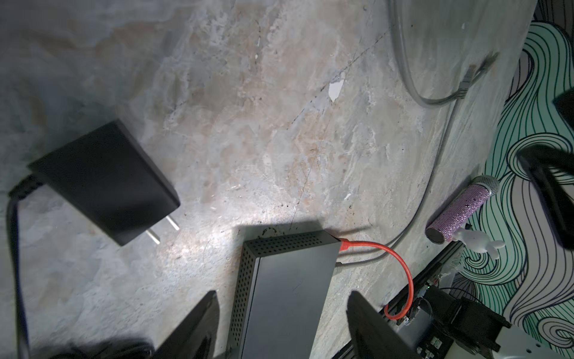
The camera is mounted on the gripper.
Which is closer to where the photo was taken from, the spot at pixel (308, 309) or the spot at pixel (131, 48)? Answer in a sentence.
The spot at pixel (131, 48) is closer to the camera.
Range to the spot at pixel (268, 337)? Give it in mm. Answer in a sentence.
It's about 192 mm away.
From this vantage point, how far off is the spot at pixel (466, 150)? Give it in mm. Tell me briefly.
Roughly 416 mm from the viewpoint.
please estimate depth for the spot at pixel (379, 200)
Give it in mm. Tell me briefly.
282 mm, roughly.
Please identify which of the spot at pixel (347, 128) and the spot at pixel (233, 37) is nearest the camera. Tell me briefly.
The spot at pixel (233, 37), by the look of it.
